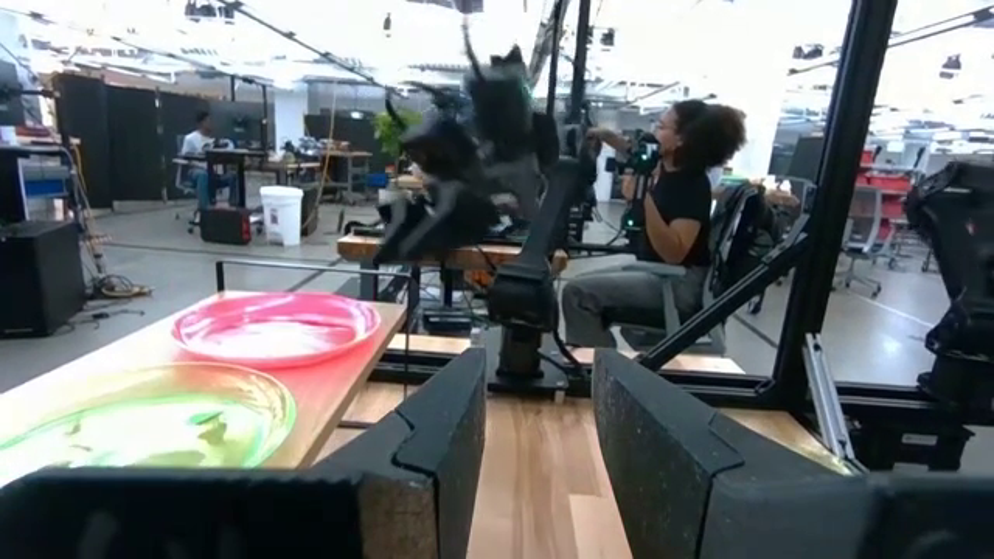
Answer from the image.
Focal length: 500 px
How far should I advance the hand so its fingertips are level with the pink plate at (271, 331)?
The gripper's remaining advance to be level with the pink plate at (271, 331) is 293 mm.
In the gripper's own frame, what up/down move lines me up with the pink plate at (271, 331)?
In the tool frame, the vertical correction needed to align with the pink plate at (271, 331) is 131 mm down.
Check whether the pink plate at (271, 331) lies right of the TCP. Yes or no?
no
